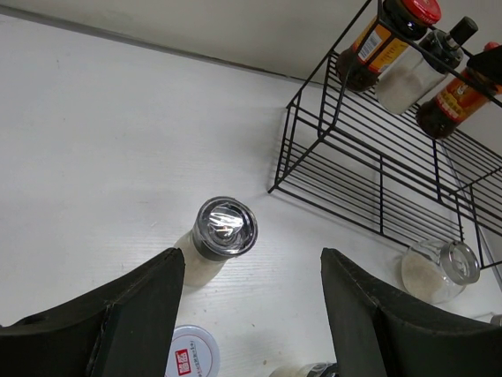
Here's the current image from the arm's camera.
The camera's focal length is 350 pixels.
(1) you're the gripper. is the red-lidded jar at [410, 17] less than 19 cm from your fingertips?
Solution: no
